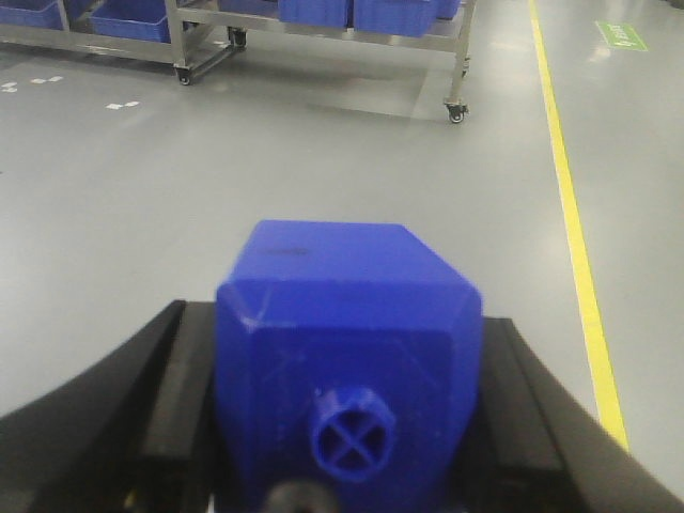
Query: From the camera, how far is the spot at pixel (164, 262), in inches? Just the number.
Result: 63.5
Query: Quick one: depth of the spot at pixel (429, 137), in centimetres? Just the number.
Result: 234.5
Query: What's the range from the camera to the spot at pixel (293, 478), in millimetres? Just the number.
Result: 86
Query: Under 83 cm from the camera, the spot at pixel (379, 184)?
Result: nope
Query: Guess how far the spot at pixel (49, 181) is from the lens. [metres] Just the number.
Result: 1.950
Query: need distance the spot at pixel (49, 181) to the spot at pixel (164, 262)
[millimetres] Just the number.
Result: 680
